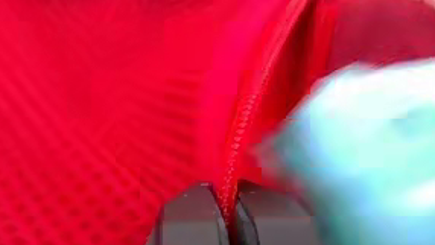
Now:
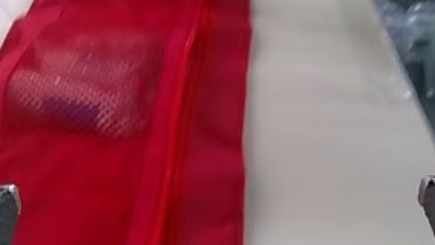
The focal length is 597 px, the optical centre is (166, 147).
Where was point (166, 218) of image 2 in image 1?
out of view
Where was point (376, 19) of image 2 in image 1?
out of view
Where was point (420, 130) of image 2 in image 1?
out of view
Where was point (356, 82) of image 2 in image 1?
out of view
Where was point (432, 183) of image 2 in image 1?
on the gripper
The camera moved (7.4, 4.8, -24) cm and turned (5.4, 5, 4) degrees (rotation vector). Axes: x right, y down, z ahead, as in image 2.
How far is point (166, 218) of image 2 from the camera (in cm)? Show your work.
Match in image 1: out of view, so can't triangulate
Estimated depth ≈ 29.0 cm
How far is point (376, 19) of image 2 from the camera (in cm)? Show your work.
Match in image 1: out of view, so can't triangulate
Estimated depth ≈ 43.9 cm
